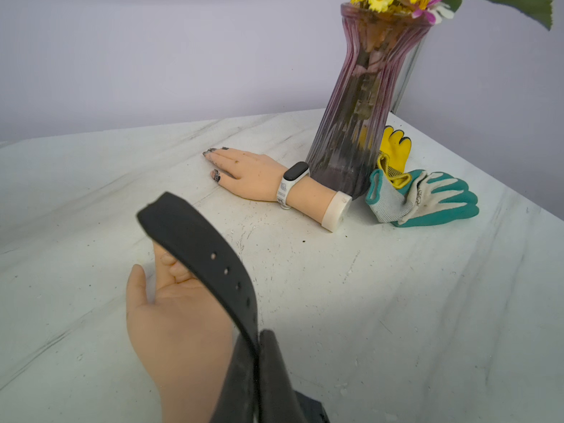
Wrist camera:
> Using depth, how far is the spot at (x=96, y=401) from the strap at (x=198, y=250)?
Around 200 mm
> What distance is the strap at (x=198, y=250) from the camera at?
Around 74 mm
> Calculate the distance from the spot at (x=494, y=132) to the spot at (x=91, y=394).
Around 725 mm
